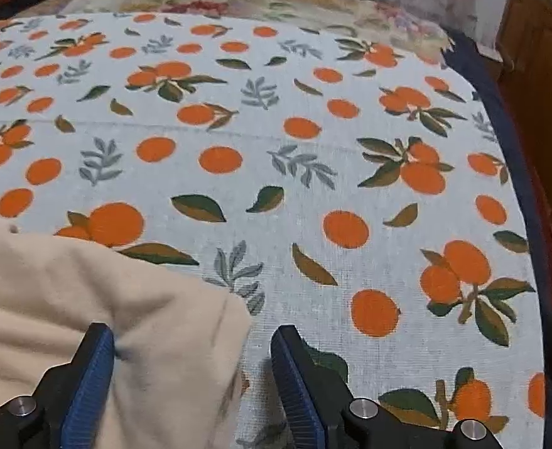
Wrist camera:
Q: What's the z-distance of the surface at (167, 423) from the camera? No need to be exact.
A: Roughly 0.09 m.
Q: depth from camera for the surface at (261, 129)
No need to be exact.
A: Looks like 0.21 m.
Q: Please determine whether the surface at (483, 144) is closer to the camera than the surface at (216, 148). Write 1 for yes and 0 for no.
A: 0
